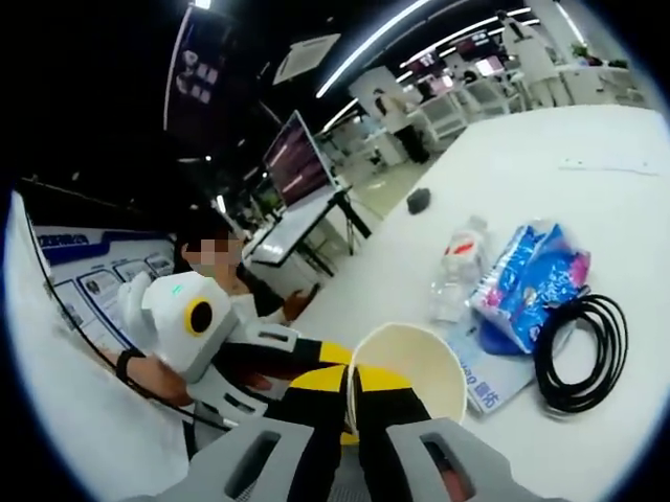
> What's the range from the camera to the surface at (509, 302), in centimetres?
~16.9 centimetres
> Let me know the depth of the surface at (369, 245). I need it in centimetres.
~56.3 centimetres
> Is distance camera to the surface at (394, 104) smaller than 190 centimetres?
nope
> Estimate the distance between the camera and the surface at (378, 266). I need it in centimetres.
~46.2 centimetres
> Report the depth difference of the surface at (448, 106) with respect to the surface at (496, 373). I need it in centimetres.
~192.7 centimetres
> What's the distance to the surface at (411, 156) from the camera position, in centimetres?
~322.6 centimetres
> I'd like to know the distance between the surface at (369, 245) and the surface at (496, 373). I need it in centimetres.
~44.0 centimetres
> How far apart are the surface at (411, 156) and the surface at (509, 302) in real space, point to point, in centimetres?
~364.8 centimetres
